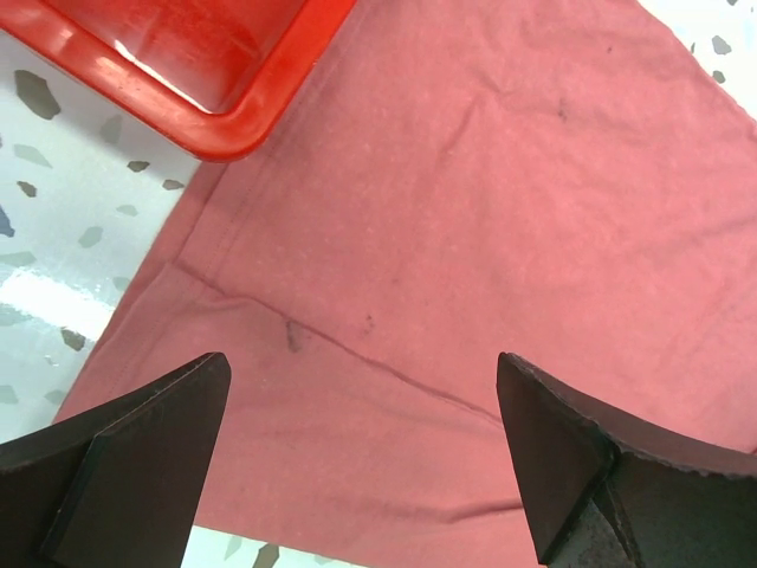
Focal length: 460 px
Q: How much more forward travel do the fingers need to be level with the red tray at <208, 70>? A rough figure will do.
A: roughly 14 cm
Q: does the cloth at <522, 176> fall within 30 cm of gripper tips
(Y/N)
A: Y
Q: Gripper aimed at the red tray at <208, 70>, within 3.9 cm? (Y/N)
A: N
